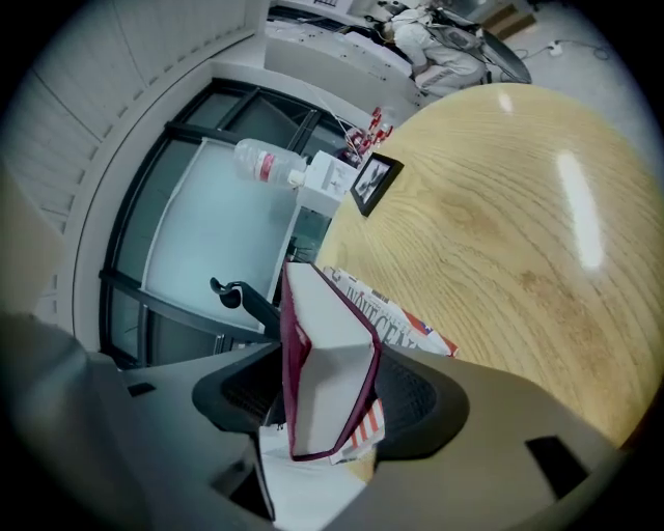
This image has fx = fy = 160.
[request] Work out which of the spot at (312, 239) and the spot at (326, 263) is closer to the camera.
[reply] The spot at (326, 263), by the look of it.
[request] Could you tell me how far apart the spot at (435, 295) and the spot at (391, 277) really are (millimeters)?
[reply] Approximately 65 millimeters.
[request] Where along the depth axis is the spot at (419, 221), counting from the camera (millimeters)?
[reply] Around 168 millimeters.
[request] Estimate the real-world distance between the spot at (473, 246) and the spot at (409, 316). I need it in millimeters.
[reply] About 87 millimeters.
[request] depth from camera for the spot at (391, 277)
I need it in millimeters.
[reply] Close to 188 millimeters.
